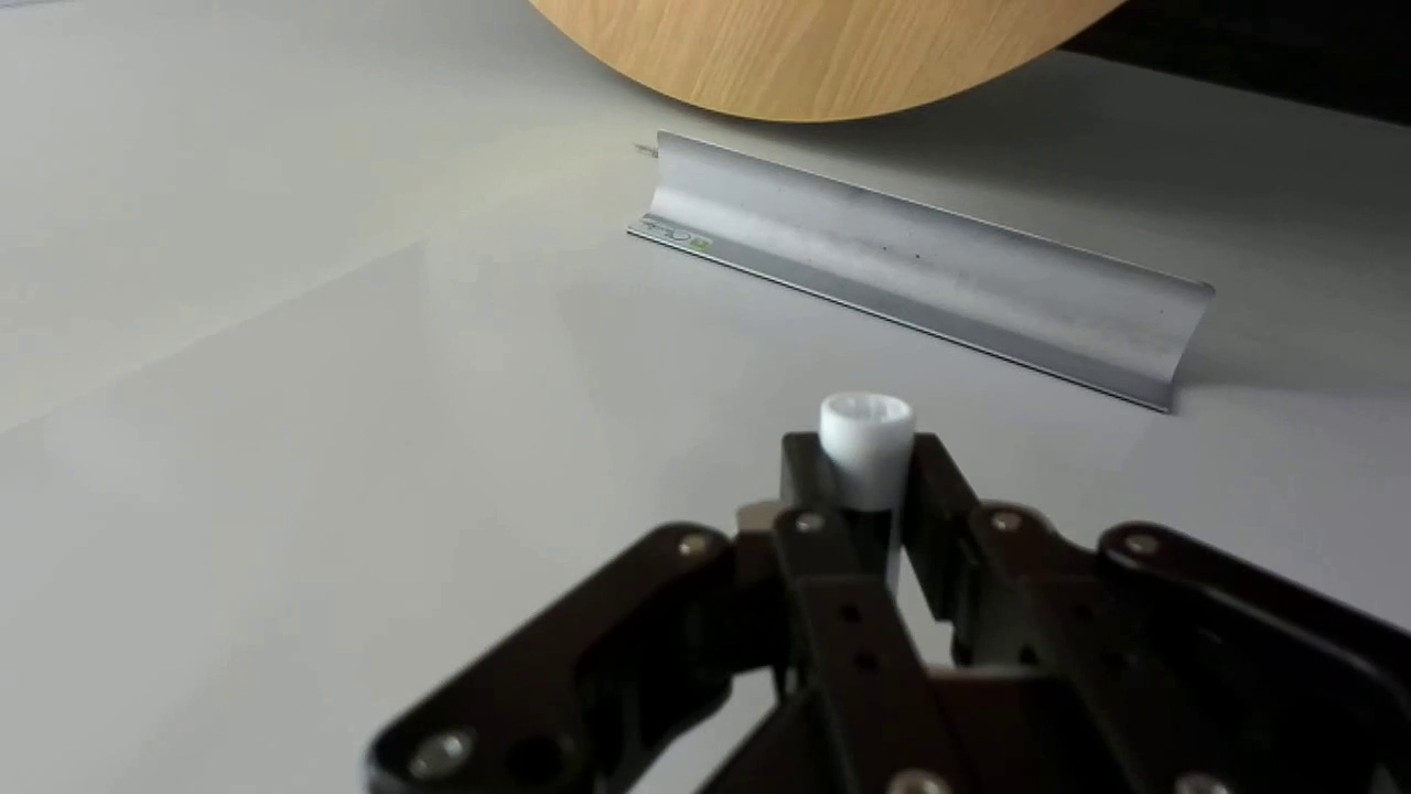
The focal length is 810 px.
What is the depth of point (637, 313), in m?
0.420
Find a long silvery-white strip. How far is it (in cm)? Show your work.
Position in the image: (926, 265)
Opposite edges: (656, 185), (1185, 349)
Size in pixels = √((1185 − 656)² + (349 − 185)²) = 554 px
Physical size ≈ 30.6 cm
Depth = focal length × physical size ÷ size in pixels = 810 × 30.6 ÷ 554 = 44.7 cm
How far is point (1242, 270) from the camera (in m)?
0.580
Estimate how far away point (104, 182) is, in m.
0.517
